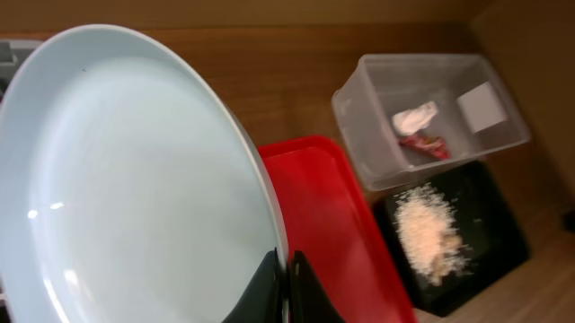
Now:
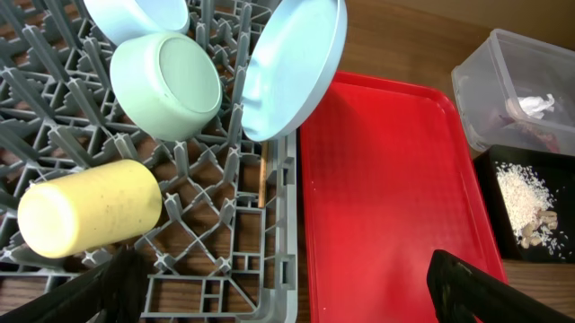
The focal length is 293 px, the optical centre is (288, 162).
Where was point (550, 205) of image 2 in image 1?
[452, 219]
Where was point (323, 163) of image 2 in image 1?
hidden
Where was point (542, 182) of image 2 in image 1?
[442, 197]
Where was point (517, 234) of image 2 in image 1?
[426, 272]
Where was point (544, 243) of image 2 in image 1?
[452, 267]
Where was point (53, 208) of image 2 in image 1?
out of view
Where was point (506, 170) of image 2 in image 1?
[406, 200]
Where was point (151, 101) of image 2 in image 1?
out of view
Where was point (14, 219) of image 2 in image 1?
out of view
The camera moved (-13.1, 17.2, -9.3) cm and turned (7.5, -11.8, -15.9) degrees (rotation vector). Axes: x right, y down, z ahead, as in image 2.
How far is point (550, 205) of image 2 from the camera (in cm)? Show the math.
Match in image 1: (452, 219)
Lens distortion: small
Corrected for the turn = (452, 219) rotated by (-7.5, 11.8, 15.9) degrees = (520, 334)
Disparity in y = 334 - 205 = 129 px
Pixels from centre = 334 - 162 = 172 px
Depth = (focal length * move down - pixels from centre * move ahead) / disparity = (293 * 17.2 - 172 * (-9.3)) / 129 = (5039.6 - (-1599.6)) / 129 = 6639.2 / 129 = 51.5 cm
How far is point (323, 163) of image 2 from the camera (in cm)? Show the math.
Match in image 1: hidden, so can't triangulate
Estimated depth ≈ 41.5 cm
